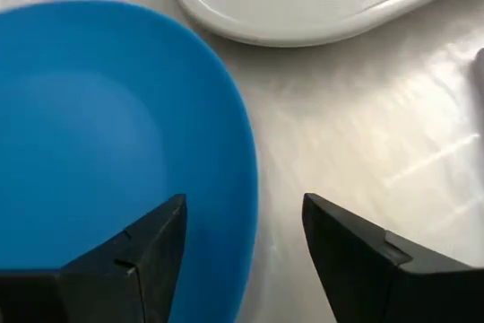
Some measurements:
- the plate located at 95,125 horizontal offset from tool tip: Left: 7.9 centimetres.
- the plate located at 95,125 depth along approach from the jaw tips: 5.5 centimetres.
